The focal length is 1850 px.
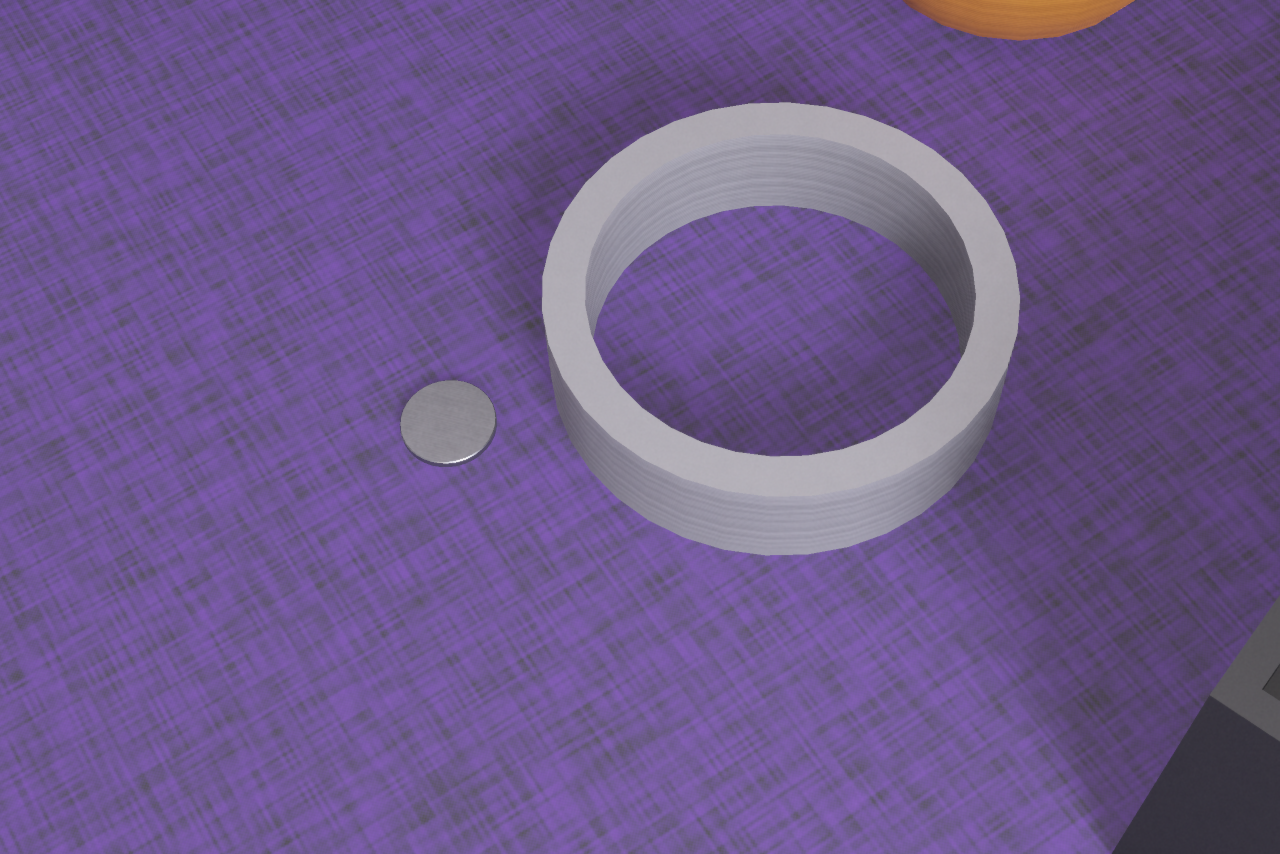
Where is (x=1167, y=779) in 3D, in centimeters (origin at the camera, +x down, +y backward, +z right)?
(5.5, -28.9, 8.2)

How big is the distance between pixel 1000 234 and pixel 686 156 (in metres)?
0.065

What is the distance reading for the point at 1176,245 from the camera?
0.391m

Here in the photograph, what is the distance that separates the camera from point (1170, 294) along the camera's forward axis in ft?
1.263

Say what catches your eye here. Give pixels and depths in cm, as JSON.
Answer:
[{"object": "coin", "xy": [448, 423], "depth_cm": 37.2}]

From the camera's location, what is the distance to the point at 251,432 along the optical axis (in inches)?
14.77

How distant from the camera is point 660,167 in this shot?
14.81 inches

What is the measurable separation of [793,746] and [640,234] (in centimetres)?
11.5

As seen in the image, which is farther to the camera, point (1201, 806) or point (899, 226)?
point (899, 226)

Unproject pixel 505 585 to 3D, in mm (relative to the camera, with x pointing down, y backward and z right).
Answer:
(31, -356, -26)

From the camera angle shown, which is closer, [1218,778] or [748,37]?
[1218,778]

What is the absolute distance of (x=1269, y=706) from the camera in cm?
26.0

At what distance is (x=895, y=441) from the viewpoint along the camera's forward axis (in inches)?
13.46

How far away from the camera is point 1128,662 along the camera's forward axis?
0.344 m

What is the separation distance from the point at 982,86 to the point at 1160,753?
0.520ft

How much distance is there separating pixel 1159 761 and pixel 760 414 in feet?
0.334

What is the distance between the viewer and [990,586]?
1.157 ft

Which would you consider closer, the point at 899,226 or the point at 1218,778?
the point at 1218,778
